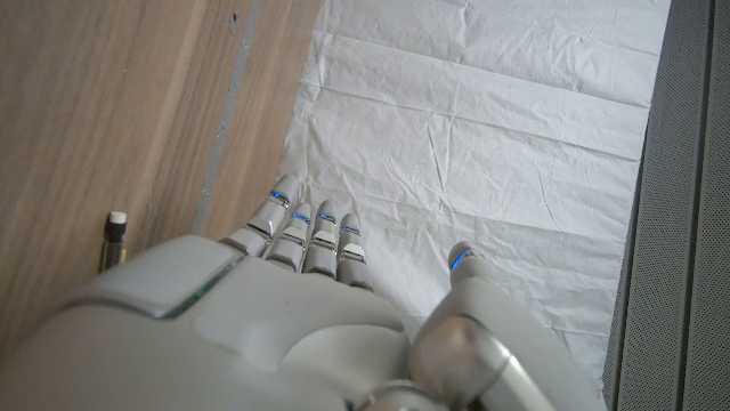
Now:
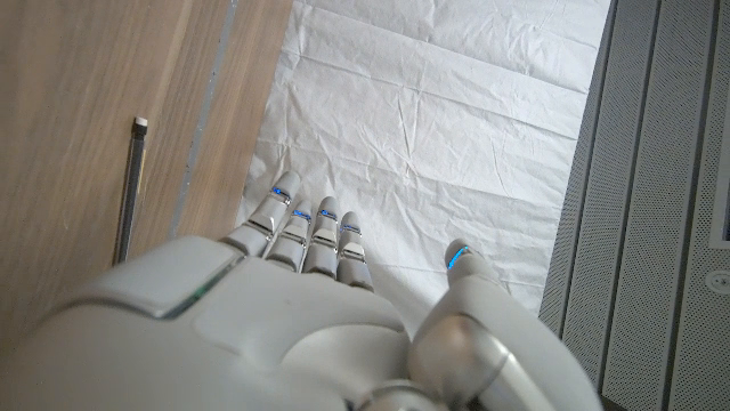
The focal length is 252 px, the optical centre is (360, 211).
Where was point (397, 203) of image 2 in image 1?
[430, 244]
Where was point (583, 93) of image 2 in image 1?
[644, 106]
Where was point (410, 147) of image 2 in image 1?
[442, 180]
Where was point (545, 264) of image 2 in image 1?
[609, 308]
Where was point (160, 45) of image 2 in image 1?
[144, 114]
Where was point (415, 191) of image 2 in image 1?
[451, 229]
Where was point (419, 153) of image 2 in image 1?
[453, 186]
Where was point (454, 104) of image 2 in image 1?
[491, 128]
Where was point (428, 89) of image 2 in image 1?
[461, 114]
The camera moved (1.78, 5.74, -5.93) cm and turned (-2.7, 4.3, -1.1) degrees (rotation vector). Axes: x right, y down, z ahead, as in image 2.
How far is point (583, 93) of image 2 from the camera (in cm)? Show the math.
Match in image 1: (644, 106)
Lens distortion: small, but non-square pixels can throw off triangulation
Estimated depth ≈ 71.1 cm
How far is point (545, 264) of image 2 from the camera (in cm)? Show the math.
Match in image 1: (609, 308)
Lens distortion: small, but non-square pixels can throw off triangulation
Estimated depth ≈ 70.7 cm
